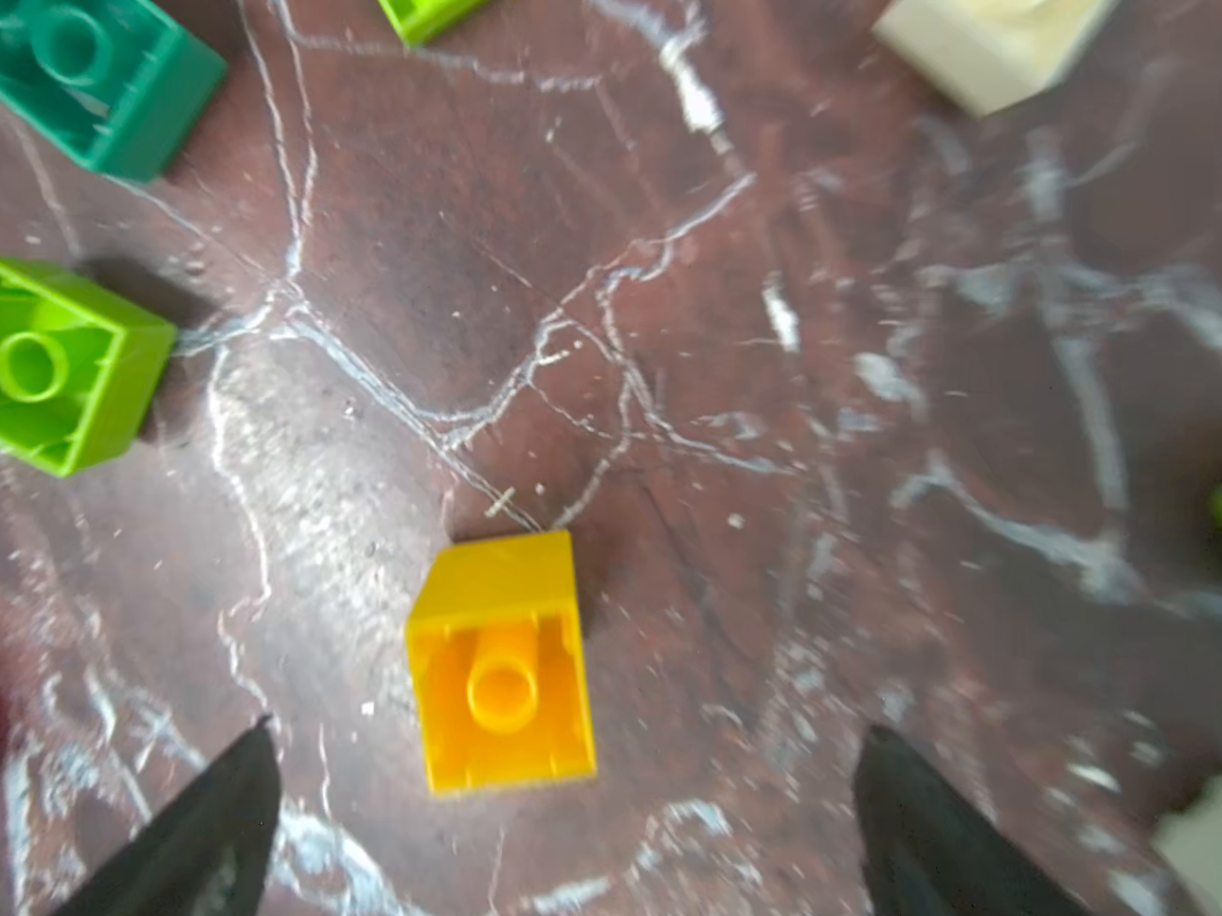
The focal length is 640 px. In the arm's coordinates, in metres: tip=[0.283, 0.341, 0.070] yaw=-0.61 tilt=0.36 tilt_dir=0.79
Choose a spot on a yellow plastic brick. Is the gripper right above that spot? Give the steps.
Yellow plastic brick: at (493, 623)
Where the gripper would land: (558, 665)
Error right in the picture: about -0.012 m
Error up in the picture: about 0.007 m
Picture right, in the arm's axes = (cos(yaw), sin(yaw)) = (cos(-0.61), sin(-0.61)) = (0.820, -0.573)
Picture up, in the arm's axes = (-sin(yaw), cos(yaw)) = (0.573, 0.820)
Move = error right * picture right + error up * picture up = -0.012 * (0.820, -0.573) + 0.007 * (0.573, 0.820) = (-0.006, 0.013) m
Goal = tip + move = (0.283, 0.341) + (-0.006, 0.013) = (0.277, 0.354) m
Length of the move = sqrt((-0.006)^2 + 0.013^2) = 0.014 m
Lined up (within 0.02 m)? 0.014 < 0.02, so yes
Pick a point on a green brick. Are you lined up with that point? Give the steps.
Green brick: at (50, 359)
Where the gripper would land: (558, 665)
Error right in the picture: about -0.106 m
Error up in the picture: about 0.053 m
Picture right, in the arm's axes = (cos(yaw), sin(yaw)) = (cos(-0.61), sin(-0.61)) = (0.820, -0.573)
Picture up, in the arm's axes = (-sin(yaw), cos(yaw)) = (0.573, 0.820)
Move = error right * picture right + error up * picture up = -0.106 * (0.820, -0.573) + 0.053 * (0.573, 0.820) = (-0.057, 0.104) m
Goal = tip + move = (0.283, 0.341) + (-0.057, 0.104) = (0.226, 0.445) m
Length of the move = sqrt((-0.057)^2 + 0.104^2) = 0.119 m
Lined up (within 0.02 m)? 0.119 >= 0.02, so no
